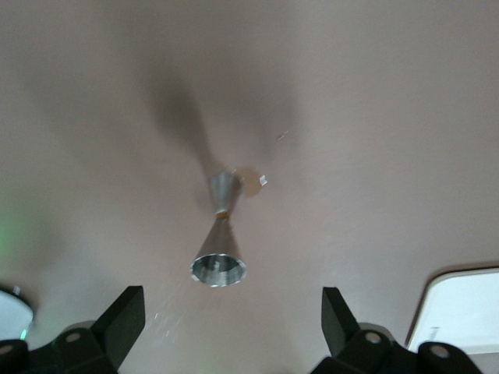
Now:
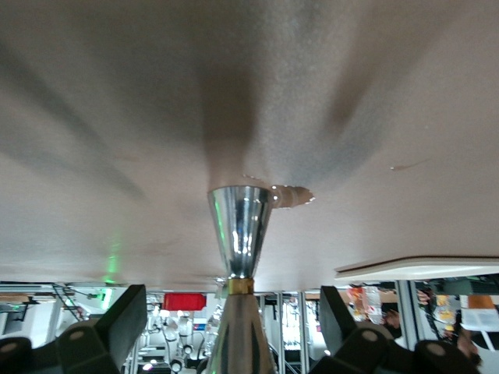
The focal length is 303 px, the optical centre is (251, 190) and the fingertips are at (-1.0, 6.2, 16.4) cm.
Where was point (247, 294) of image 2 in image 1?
[223, 219]
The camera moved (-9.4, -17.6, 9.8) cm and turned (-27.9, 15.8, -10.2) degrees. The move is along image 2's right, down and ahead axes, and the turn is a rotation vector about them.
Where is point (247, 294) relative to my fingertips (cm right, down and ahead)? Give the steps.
Same point in image 1: (223, 219)
Lens distortion: small
With the camera's turn undone = (223, 219) rotated by (27.9, -15.8, 10.2) degrees = (136, 46)
Disparity in y = 46 - 294 = -248 px
Pixels from centre = 46 - 190 = -144 px
Depth = (focal length * move down - pixels from centre * move ahead) / disparity = (303 * (-17.6) - (-144) * 9.8) / (-248) = (-5332.8 - (-1411.2)) / (-248) = -3921.6 / (-248) = 15.8 cm
Right of the camera = (x - centre x) * depth / focal length = (247 - 251) * 15.8 / 303 = -0.2 cm
Down from the camera = (y - centre y) * depth / focal length = (294 - 190) * 15.8 / 303 = 5.4 cm
From the fingertips = (right, down, depth) - fingertips = (-0.2, 5.4, 15.8) - (-1.0, 6.2, 16.4) = (0.8, -0.8, -0.6) cm
Is that point where the fingertips would close? yes
